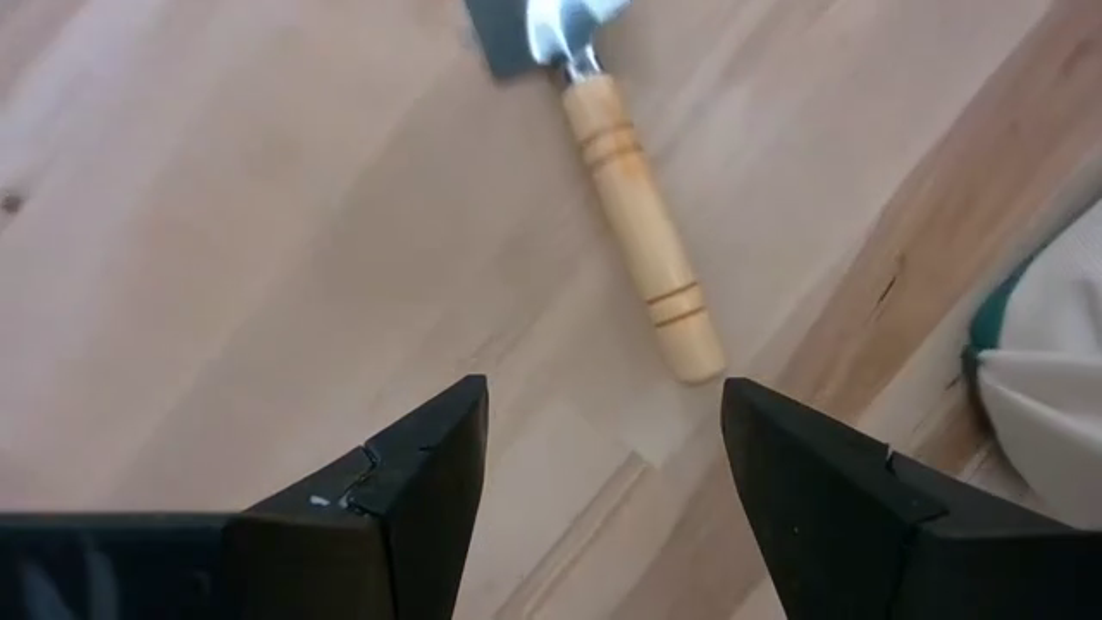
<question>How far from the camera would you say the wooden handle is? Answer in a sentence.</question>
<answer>As far as I can tell, the wooden handle is 15.9 cm from the camera.</answer>
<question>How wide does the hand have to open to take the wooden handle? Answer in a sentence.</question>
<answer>The span of the wooden handle from edge to edge is 1.6 cm.</answer>
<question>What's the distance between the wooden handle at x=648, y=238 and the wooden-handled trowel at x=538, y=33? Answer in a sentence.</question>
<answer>Going straight from the wooden handle at x=648, y=238 to the wooden-handled trowel at x=538, y=33 covers 6.8 cm.</answer>
